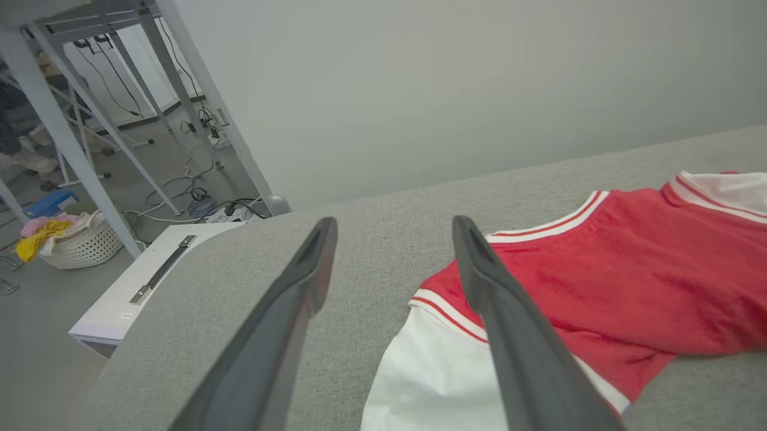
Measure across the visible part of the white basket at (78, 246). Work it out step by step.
Real span ≈ 12.7 cm
Edge pixels: (70, 235), (92, 265)
Apparent span = √((92 − 70)² + (265 − 235)²) = 37 px
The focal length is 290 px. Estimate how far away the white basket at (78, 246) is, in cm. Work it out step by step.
Distance from the camera = focal length × real span ÷ apparent span = 290 × 12.7 ÷ 37 = 99.5 cm
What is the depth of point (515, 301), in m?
0.069
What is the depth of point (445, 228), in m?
0.311
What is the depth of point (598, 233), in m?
0.254
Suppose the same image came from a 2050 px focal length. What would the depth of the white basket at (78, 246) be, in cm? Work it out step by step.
Distance from the camera = focal length × real span ÷ apparent span = 2050 × 12.7 ÷ 37 = 703.6 cm
